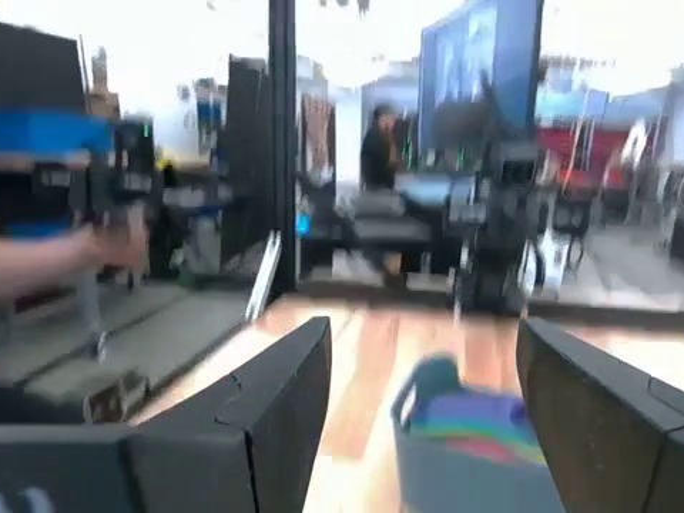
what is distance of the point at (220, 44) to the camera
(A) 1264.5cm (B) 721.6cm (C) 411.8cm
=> C
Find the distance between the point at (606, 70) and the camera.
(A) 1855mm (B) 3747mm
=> B
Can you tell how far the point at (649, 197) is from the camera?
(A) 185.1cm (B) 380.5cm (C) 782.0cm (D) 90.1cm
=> B
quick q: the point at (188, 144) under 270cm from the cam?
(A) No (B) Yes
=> A
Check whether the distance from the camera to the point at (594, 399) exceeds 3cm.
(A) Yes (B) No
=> A
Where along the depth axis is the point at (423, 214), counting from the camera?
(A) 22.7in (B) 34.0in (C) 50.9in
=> C
